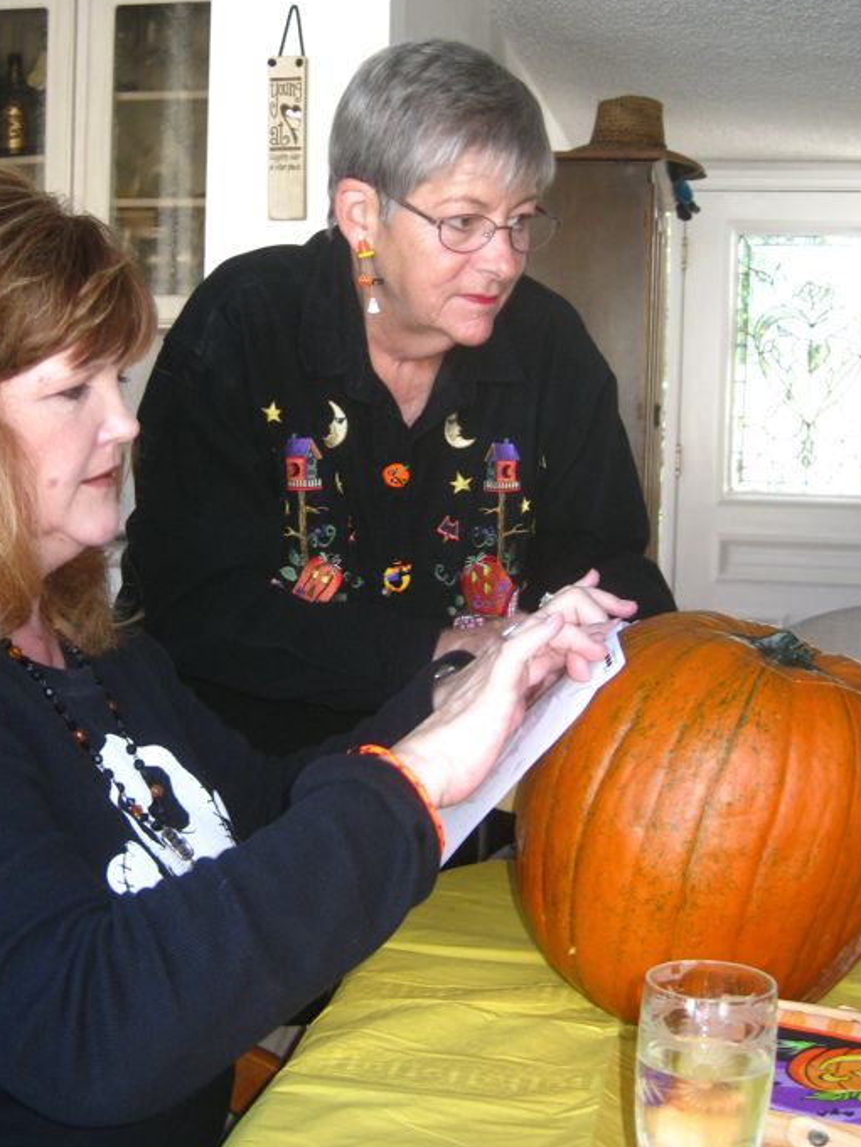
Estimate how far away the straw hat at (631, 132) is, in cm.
376.6
